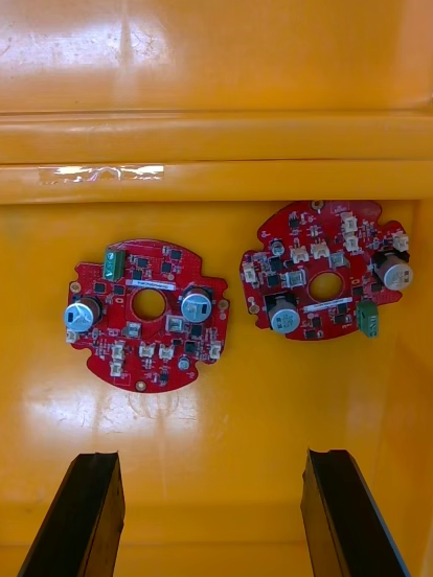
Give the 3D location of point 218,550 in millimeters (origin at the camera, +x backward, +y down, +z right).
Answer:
(-314, 196, 1)

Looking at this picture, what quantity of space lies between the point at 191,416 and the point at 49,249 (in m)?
0.138

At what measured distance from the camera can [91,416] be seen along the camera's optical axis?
0.272 meters

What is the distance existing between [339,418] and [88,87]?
0.812ft

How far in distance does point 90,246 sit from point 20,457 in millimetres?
165

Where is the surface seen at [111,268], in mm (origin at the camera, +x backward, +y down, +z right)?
(-218, -11, -56)

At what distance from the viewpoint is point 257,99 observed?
202 mm

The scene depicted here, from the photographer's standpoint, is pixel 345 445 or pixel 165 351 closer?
pixel 165 351

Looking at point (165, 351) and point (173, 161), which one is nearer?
point (173, 161)

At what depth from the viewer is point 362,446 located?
284mm

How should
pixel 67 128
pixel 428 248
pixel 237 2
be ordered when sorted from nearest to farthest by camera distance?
1. pixel 67 128
2. pixel 237 2
3. pixel 428 248

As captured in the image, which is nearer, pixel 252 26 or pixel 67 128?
pixel 67 128

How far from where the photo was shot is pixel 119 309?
0.235m

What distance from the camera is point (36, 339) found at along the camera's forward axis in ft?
0.821

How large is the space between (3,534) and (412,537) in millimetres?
286

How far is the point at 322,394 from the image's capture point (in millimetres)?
266

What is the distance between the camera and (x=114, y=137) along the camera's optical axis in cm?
14.9

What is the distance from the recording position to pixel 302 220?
211mm

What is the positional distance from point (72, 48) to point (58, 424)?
22.5 cm

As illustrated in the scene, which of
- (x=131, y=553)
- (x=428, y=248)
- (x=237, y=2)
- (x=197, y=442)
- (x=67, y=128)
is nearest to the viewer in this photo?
(x=67, y=128)

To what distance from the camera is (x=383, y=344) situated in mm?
253

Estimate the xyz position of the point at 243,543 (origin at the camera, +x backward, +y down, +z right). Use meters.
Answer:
(-0.315, 0.192, 0.020)

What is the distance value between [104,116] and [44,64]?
38mm
